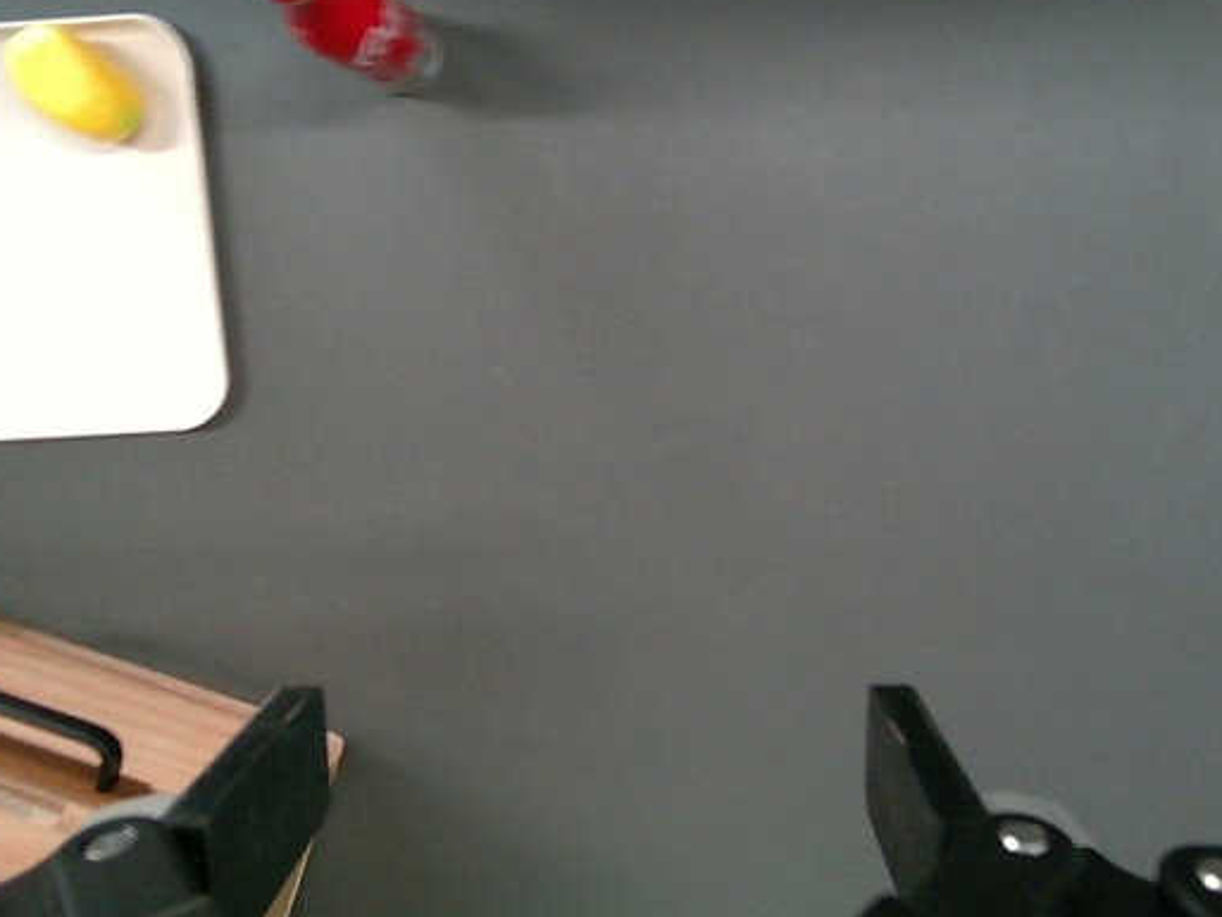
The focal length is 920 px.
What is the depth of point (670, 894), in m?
0.656
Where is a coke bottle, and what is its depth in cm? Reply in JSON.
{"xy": [341, 8], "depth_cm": 44.9}
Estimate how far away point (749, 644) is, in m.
0.629
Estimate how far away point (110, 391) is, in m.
0.615
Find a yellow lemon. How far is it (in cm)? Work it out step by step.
Pixel: (75, 82)
Endpoints: (50, 118), (99, 51)
Size in pixels = sqrt((99 - 50)^2 + (118 - 51)^2) = 83 px
Real size: about 5.1 cm
Distance from the camera = focal length * real size / size in pixels = 920 * 5.1 / 83 = 56.5 cm
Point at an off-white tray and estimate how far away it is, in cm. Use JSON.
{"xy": [39, 270], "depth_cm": 60.6}
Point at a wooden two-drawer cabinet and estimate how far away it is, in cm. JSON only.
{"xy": [15, 720], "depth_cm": 50.8}
